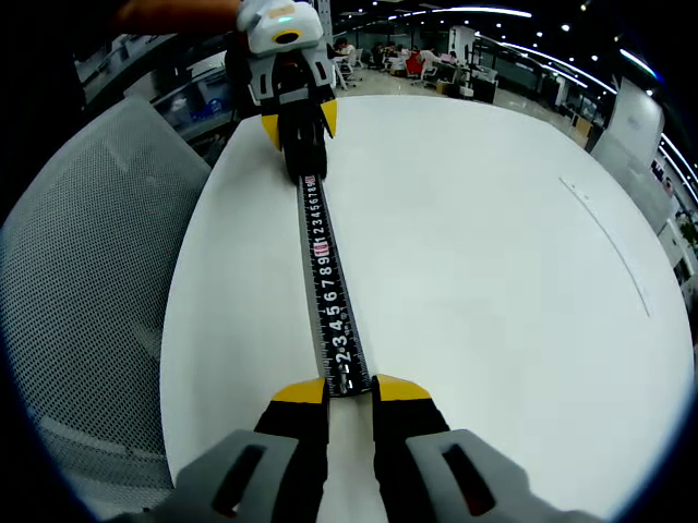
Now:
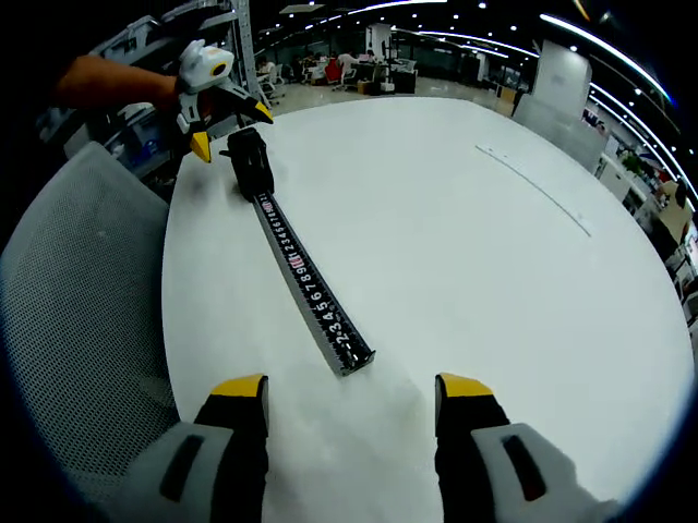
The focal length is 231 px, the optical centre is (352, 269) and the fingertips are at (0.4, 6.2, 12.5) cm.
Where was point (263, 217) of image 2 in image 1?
[301, 192]
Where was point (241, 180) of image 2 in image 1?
[287, 154]
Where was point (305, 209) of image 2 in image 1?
[354, 197]
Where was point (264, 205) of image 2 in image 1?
[307, 181]
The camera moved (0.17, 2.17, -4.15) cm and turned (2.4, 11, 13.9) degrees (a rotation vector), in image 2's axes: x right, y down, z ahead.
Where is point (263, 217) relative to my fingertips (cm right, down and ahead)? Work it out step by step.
In image 1: (301, 192)
Lens distortion: too large to triangulate
Estimated depth ~ 23.9 cm
Right of the camera ~ -9.9 cm
Down from the camera ~ -5.8 cm
Offset = (right, down, depth) - fingertips = (-9.9, -5.8, 23.9) - (0.4, 6.2, 12.5) = (-10.3, -12.0, 11.4) cm
Between the fingers? no
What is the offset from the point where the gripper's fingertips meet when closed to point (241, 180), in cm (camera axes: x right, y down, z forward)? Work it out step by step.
In image 1: (287, 154)
Lens distortion: too large to triangulate
Estimated depth ~ 25.7 cm
Right of the camera ~ -14.3 cm
Down from the camera ~ -11.5 cm
Offset = (right, down, depth) - fingertips = (-14.3, -11.5, 25.7) - (0.4, 6.2, 12.5) = (-14.7, -17.7, 13.2) cm
Between the fingers? no
